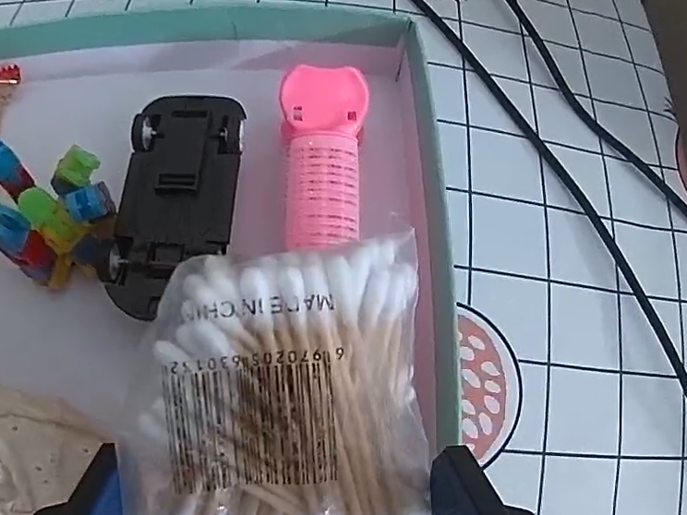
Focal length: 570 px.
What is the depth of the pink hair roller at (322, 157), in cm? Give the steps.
Physical size ≈ 2.1 cm
Edge pixels: (288, 157), (358, 157)
Size in pixels = 358 − 288 = 70 px
Distance from the camera = focal length × physical size ÷ size in pixels = 570 × 2.1 ÷ 70 = 17.1 cm
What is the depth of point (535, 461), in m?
0.161
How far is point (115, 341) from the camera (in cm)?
17.3
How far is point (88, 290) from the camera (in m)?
0.178
